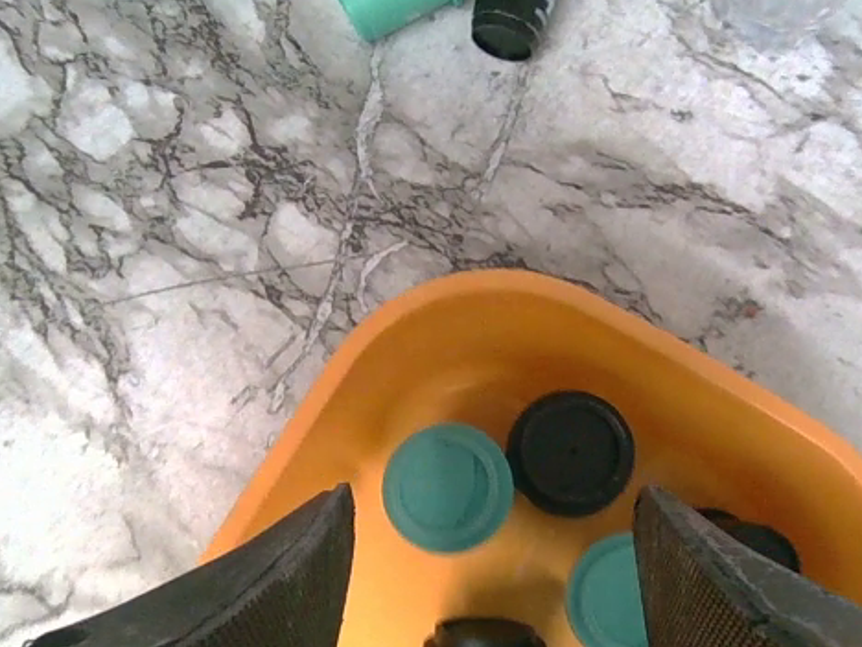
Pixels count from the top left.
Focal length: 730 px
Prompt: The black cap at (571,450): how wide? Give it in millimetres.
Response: around 35 mm

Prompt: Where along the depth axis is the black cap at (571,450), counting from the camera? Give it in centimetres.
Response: around 20.1 cm

